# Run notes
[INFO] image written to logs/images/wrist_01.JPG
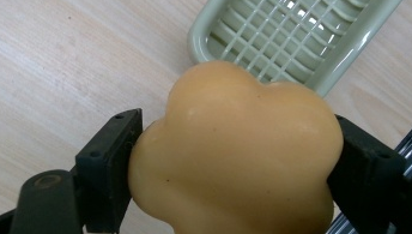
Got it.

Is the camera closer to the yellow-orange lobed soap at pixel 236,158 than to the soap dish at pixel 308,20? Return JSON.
{"answer": true}
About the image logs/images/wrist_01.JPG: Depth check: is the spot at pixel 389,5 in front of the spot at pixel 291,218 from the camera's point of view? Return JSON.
{"answer": false}
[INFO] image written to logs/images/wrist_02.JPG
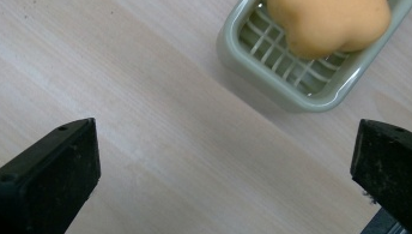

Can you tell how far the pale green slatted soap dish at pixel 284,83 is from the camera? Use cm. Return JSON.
{"answer_cm": 15.6}
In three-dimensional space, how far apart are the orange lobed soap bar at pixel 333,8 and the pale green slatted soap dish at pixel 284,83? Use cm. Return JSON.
{"answer_cm": 4.7}
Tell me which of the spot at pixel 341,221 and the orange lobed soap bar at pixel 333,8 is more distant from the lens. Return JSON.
{"answer": "spot at pixel 341,221"}
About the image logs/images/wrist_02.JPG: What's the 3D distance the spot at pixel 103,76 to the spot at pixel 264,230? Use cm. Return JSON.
{"answer_cm": 16.5}
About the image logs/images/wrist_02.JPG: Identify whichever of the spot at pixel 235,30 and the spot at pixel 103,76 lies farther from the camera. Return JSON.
{"answer": "spot at pixel 103,76"}
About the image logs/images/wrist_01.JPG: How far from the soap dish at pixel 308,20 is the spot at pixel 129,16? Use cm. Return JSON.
{"answer_cm": 11.6}
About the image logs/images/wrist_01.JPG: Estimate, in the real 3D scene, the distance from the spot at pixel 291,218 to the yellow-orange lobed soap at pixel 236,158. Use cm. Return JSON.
{"answer_cm": 2.5}
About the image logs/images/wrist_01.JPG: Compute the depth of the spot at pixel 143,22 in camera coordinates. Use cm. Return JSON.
{"answer_cm": 16.8}
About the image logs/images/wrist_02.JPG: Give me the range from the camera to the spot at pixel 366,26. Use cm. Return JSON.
{"answer_cm": 13.4}
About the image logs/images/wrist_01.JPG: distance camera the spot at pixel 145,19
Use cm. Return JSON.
{"answer_cm": 16.8}
